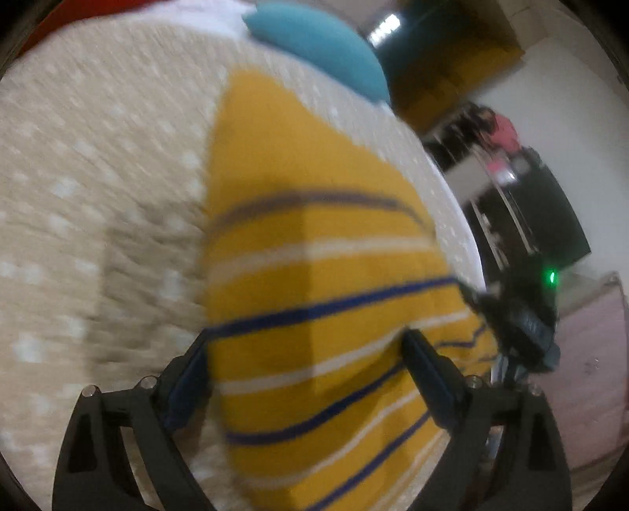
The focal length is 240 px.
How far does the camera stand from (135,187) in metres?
0.12

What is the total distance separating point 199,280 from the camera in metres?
0.12

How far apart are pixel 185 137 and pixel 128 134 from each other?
0.05 m

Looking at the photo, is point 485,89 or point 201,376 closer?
point 201,376

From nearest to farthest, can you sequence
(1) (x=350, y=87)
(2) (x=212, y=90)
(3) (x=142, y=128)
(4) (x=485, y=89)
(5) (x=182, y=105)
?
(3) (x=142, y=128)
(5) (x=182, y=105)
(2) (x=212, y=90)
(1) (x=350, y=87)
(4) (x=485, y=89)

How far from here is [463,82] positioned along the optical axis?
1728 millimetres

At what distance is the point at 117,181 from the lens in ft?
0.36

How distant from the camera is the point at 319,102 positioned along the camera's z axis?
0.31 m

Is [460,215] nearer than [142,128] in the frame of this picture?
No

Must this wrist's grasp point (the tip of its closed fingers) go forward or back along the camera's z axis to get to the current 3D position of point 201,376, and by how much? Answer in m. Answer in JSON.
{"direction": "back", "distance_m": 0.043}

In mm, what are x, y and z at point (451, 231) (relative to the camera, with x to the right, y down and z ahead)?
(271, -62, 412)

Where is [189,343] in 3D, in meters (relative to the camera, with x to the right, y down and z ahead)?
(-0.062, 0.041, 0.107)

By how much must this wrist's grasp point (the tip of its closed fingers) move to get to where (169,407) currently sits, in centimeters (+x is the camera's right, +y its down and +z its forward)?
(-4.8, 1.4, -7.0)

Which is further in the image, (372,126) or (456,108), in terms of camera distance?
(456,108)

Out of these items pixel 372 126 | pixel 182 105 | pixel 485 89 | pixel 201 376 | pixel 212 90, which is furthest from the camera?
pixel 485 89

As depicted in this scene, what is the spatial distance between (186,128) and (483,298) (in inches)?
11.61

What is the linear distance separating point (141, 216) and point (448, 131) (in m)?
2.67

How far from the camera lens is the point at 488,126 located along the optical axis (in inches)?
59.48

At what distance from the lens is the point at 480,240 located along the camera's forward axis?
1433 mm

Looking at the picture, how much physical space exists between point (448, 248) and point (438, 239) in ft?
0.11

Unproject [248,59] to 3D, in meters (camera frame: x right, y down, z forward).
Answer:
(-0.090, -0.292, 0.246)

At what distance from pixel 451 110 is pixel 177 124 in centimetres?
278.5

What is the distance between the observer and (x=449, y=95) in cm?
188.1

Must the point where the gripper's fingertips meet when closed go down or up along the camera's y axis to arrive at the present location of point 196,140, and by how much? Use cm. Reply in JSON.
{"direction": "up", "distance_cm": 13.2}

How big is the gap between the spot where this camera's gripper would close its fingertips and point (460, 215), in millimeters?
527

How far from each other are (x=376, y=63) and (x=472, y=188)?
1.45 meters

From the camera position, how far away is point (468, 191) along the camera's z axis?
1505mm
